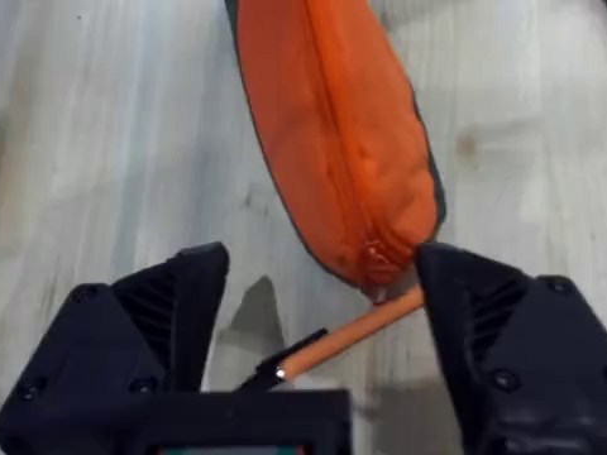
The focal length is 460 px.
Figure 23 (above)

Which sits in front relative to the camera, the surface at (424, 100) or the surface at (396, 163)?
surface at (396, 163)

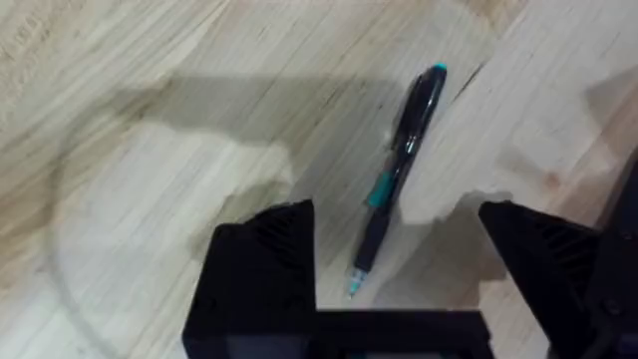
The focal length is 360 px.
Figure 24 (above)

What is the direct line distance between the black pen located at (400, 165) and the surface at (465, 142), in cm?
4.6

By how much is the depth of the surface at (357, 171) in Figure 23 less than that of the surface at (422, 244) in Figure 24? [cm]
5.0

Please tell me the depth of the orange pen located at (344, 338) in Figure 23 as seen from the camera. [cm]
24.4

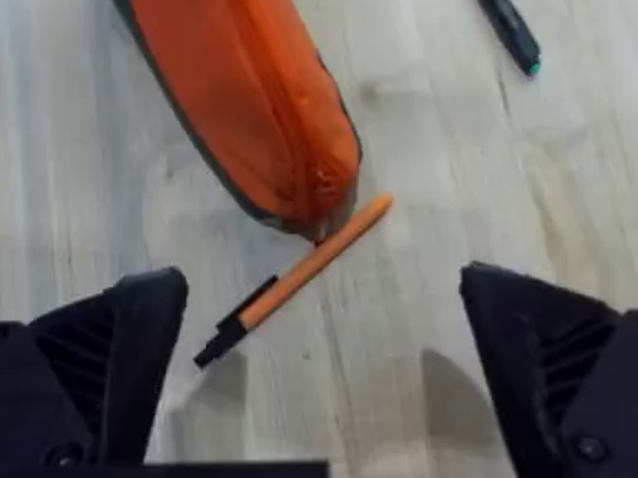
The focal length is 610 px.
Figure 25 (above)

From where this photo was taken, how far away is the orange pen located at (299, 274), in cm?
34.2

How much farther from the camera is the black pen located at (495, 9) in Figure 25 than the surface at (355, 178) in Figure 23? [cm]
21.0

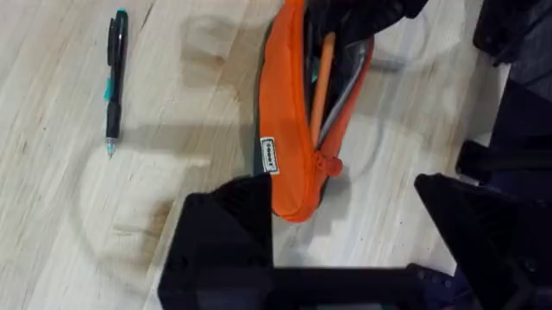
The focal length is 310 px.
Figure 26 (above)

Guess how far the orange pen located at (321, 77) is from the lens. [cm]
26.8

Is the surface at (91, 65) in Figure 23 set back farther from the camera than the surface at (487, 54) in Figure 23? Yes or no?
yes

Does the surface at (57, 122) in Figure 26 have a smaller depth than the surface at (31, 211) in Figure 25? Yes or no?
yes

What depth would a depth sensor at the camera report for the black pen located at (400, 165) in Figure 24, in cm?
21.3

